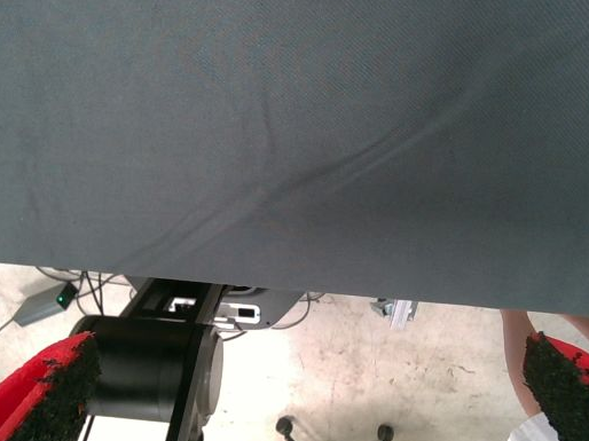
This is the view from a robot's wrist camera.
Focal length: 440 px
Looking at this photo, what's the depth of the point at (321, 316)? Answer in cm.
151.4 cm

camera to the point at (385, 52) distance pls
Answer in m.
0.175 m

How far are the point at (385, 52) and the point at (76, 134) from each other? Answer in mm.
138 mm

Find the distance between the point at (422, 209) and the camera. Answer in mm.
212 mm

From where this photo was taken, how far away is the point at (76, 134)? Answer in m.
0.198 m

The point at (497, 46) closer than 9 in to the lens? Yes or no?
Yes

